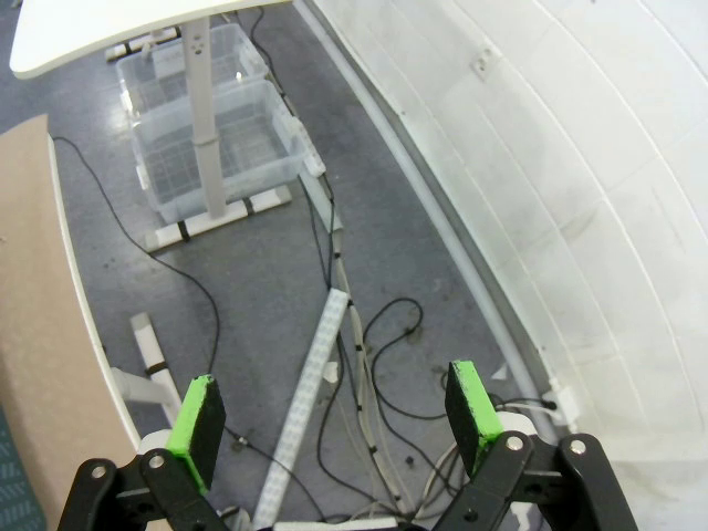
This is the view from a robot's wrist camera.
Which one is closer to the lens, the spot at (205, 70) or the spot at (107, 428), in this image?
spot at (107, 428)
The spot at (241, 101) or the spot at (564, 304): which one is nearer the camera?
spot at (564, 304)
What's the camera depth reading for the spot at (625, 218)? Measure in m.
0.795
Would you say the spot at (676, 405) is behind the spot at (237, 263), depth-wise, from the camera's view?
No
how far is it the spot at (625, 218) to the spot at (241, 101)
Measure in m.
1.296
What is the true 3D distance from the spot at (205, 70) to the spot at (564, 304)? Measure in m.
1.104
